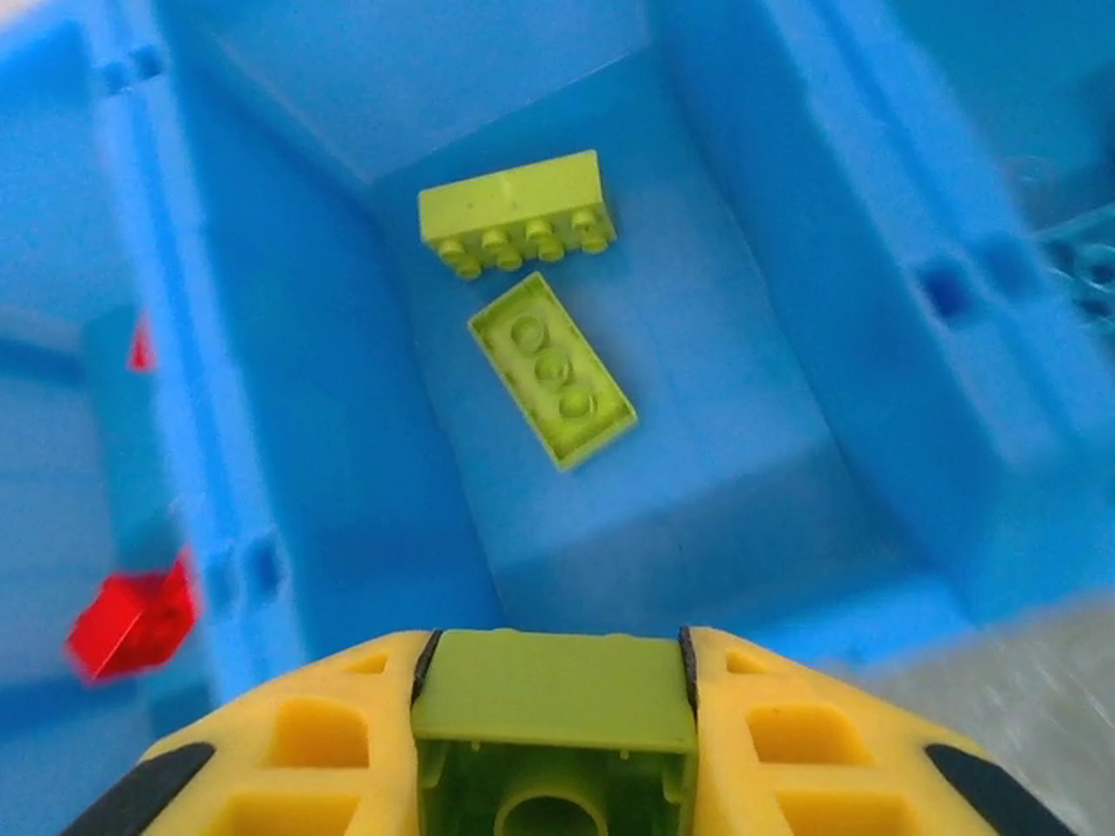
Operator: Which way, left or right, should the blue bin at (x=861, y=471) be dragged across the image to reach the yellow-green plastic brick at (x=575, y=408)?
Robot: left
Operator: Would the robot find the yellow-green plastic brick at (x=575, y=408) too wide for its fingers, which open to 2.2 cm?
Robot: yes
